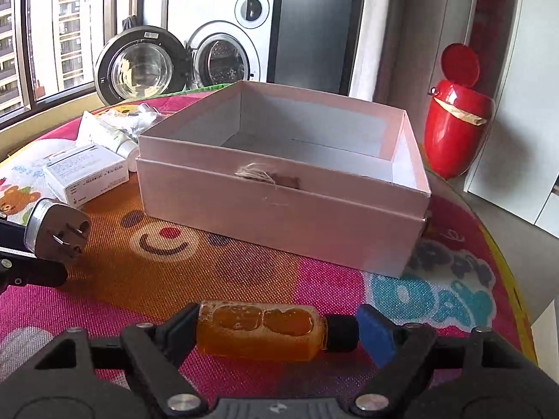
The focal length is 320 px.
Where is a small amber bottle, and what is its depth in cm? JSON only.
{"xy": [235, 329], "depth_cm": 13.0}
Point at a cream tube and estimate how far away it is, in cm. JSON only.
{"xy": [94, 131], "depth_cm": 30.5}
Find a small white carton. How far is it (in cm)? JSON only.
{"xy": [78, 175], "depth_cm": 23.9}
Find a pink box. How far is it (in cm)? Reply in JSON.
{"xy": [351, 156], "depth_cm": 35.2}
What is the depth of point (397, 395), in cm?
5.8
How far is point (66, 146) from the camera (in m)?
0.330
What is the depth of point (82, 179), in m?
0.235
